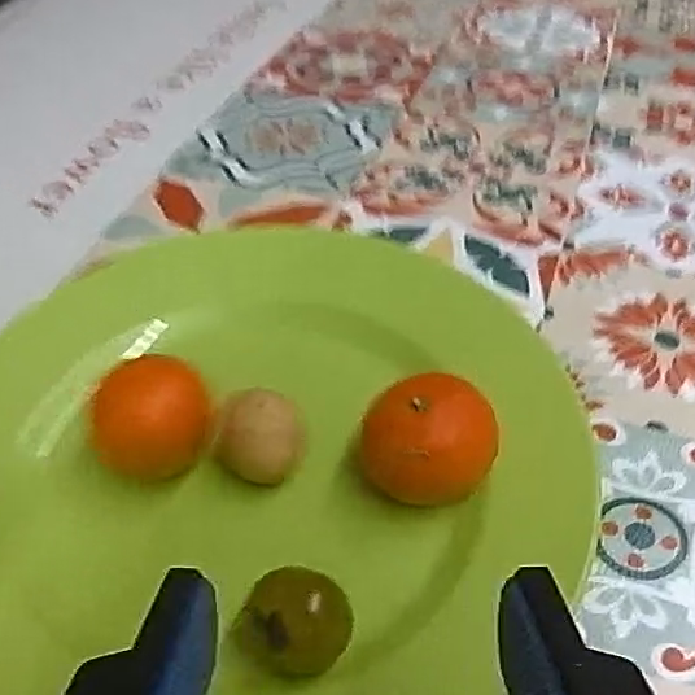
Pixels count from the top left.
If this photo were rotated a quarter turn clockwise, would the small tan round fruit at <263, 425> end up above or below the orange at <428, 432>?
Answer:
above
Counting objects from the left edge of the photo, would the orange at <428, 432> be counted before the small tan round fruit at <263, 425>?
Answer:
no
